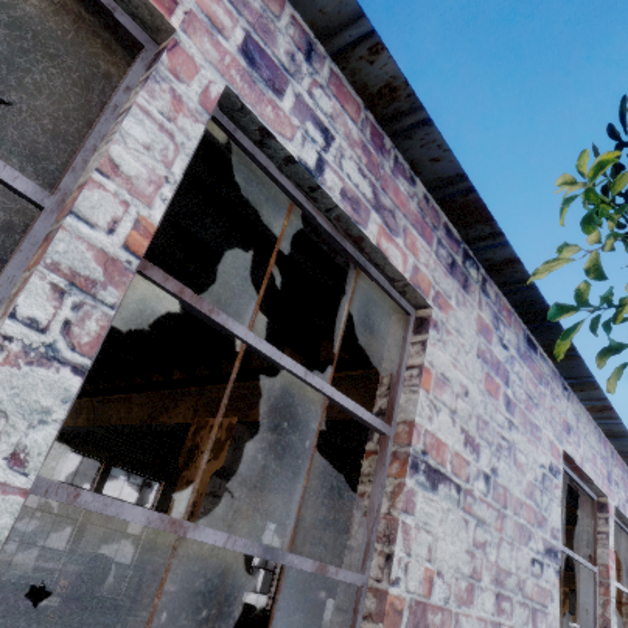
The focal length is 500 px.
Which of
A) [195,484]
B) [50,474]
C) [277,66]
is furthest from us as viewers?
[50,474]

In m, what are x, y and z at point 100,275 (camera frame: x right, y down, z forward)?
(-0.64, -0.11, 1.51)

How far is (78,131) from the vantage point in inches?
117

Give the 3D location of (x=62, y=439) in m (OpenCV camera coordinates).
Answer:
(-6.48, 3.27, 12.93)

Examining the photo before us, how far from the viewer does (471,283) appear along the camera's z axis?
11.7 ft

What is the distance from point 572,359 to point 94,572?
11659 millimetres

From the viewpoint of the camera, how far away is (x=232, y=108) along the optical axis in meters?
2.13

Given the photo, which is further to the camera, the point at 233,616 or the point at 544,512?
the point at 233,616

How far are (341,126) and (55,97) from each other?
1.61 m

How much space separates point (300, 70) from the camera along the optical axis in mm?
2418

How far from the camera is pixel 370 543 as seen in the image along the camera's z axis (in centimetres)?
245

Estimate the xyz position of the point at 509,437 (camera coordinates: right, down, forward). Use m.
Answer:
(1.47, 0.94, 3.66)

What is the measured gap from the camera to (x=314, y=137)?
2.42 m

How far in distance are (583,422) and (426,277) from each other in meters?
3.44

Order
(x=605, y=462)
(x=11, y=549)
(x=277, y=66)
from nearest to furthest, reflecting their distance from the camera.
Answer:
(x=277, y=66) → (x=605, y=462) → (x=11, y=549)

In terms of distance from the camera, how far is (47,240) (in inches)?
58.4

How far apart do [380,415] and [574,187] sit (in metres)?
1.55

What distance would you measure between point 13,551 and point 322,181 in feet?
78.5

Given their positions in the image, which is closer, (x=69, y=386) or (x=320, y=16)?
(x=69, y=386)

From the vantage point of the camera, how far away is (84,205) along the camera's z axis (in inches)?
59.7

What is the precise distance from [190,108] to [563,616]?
15238mm

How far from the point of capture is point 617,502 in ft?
19.4

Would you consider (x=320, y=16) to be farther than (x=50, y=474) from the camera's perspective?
No
